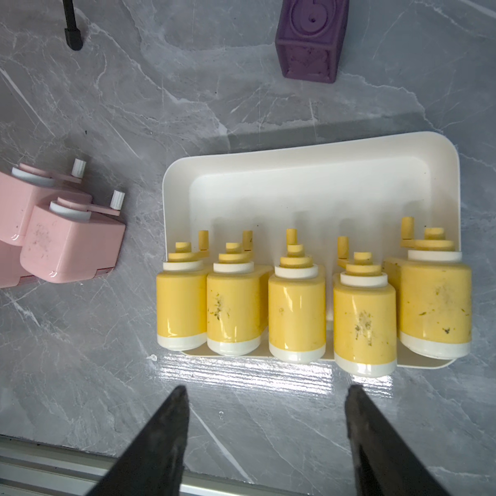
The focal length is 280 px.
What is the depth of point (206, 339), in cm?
24.4
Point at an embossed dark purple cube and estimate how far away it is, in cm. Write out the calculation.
Position in the image: (311, 32)
Opposite edges: (276, 33), (342, 42)
Apparent span = √((342 − 276)² + (42 − 33)²) = 67 px
Physical span ≈ 5.8 cm
Distance from the camera = focal length × physical span ÷ apparent span = 280 × 5.8 ÷ 67 = 24.2 cm
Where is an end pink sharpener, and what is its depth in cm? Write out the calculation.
Position in the image: (74, 238)
Opposite edges: (69, 201), (78, 280)
Apparent span = √((78 − 69)² + (280 − 201)²) = 80 px
Physical span ≈ 7.6 cm
Distance from the camera = focal length × physical span ÷ apparent span = 280 × 7.6 ÷ 80 = 26.6 cm
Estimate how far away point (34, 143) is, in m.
0.366
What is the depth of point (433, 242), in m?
0.200
